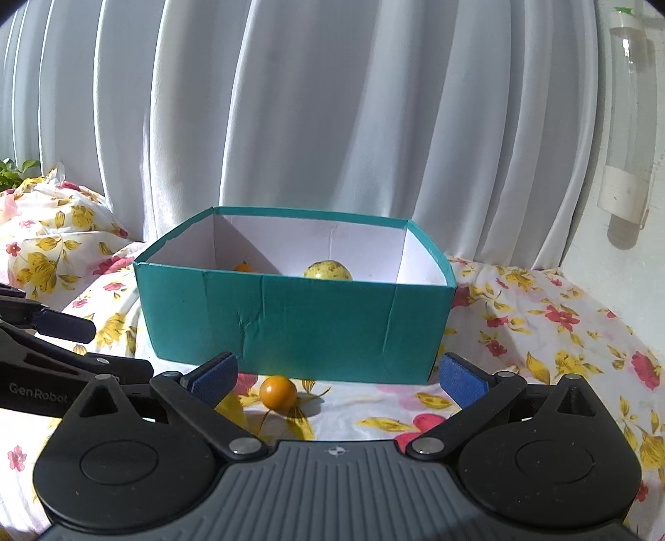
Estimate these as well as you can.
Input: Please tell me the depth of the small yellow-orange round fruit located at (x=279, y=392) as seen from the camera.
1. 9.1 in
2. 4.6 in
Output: 1
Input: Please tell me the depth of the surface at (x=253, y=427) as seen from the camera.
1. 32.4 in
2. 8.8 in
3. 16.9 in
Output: 2
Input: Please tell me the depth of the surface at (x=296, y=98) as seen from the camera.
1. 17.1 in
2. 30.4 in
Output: 1
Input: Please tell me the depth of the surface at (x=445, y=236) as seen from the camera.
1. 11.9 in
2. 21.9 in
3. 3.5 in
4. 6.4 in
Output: 2
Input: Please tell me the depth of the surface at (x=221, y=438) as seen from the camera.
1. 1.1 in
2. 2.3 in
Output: 2
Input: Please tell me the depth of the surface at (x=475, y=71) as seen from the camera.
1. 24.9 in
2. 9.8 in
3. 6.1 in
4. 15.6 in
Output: 4
